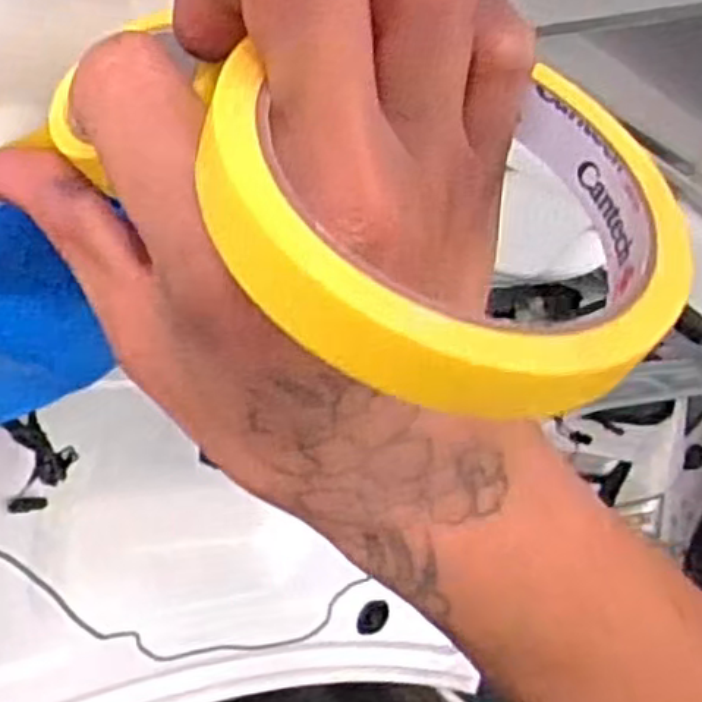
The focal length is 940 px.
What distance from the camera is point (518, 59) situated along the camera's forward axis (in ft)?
0.60

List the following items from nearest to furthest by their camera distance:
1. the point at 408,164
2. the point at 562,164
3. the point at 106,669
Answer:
1. the point at 408,164
2. the point at 562,164
3. the point at 106,669

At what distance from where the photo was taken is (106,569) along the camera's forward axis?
2.483 feet

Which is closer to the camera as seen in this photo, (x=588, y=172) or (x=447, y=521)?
(x=588, y=172)

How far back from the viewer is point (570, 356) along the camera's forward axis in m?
0.16

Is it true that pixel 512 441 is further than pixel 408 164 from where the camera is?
Yes

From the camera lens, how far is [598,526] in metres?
0.25

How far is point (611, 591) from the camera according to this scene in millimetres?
248

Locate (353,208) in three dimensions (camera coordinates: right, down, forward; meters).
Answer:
(0.001, -0.027, 0.179)

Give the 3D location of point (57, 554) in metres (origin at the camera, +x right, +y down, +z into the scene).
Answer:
(-0.219, 0.152, 0.712)

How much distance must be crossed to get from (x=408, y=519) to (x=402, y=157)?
0.286 feet

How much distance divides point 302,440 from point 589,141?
89 mm

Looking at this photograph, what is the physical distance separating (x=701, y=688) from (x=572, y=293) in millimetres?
425

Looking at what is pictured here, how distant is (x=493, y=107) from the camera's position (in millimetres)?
191

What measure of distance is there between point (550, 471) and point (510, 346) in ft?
0.32

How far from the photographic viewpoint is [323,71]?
164 millimetres

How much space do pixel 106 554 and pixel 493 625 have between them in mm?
571

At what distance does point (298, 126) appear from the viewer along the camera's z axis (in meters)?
0.17

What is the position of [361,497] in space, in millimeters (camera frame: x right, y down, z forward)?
(2, 33, 217)

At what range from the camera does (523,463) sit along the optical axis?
9.25 inches

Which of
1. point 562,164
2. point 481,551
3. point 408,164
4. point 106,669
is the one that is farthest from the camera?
point 106,669

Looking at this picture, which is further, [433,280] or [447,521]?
[447,521]

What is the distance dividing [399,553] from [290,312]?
0.10m
